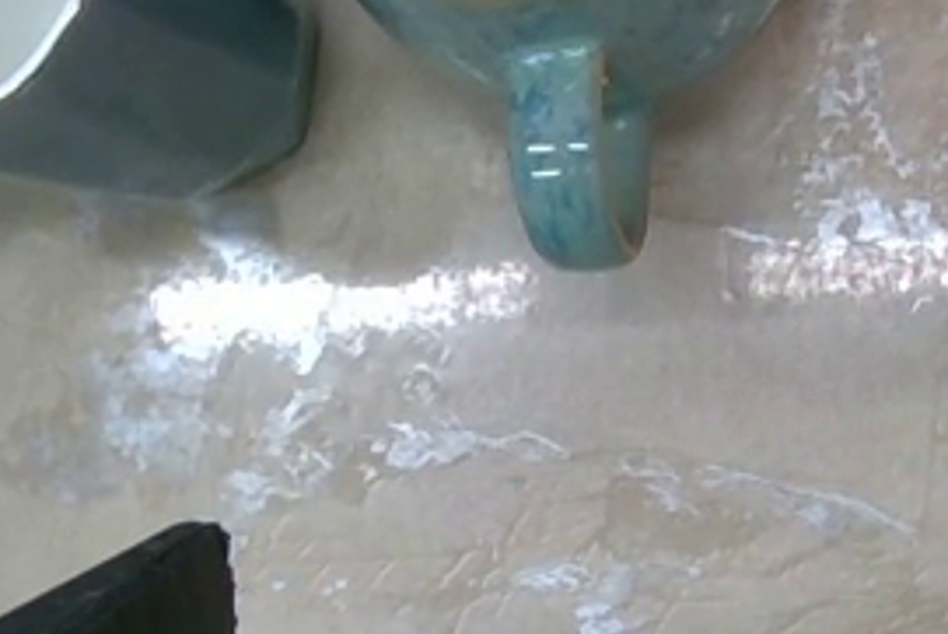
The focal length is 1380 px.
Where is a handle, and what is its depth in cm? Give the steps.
Location: (578, 159)
Opposite edges: (575, 47), (584, 267)
Size in pixels = √((584 - 575)² + (267 - 47)²) = 220 px
Physical size ≈ 4.1 cm
Depth = focal length × physical size / size in pixels = 1380 × 4.1 / 220 = 25.7 cm
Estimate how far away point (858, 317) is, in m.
0.313
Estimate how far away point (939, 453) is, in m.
0.308
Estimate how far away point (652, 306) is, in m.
0.323
